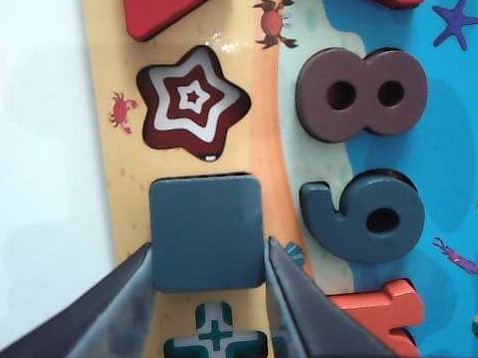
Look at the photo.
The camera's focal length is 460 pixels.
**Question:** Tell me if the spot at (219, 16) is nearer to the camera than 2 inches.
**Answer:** No

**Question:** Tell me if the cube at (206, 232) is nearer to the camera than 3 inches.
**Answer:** No

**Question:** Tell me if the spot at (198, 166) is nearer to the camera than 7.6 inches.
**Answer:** Yes

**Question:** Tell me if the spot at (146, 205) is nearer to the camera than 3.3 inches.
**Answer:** No

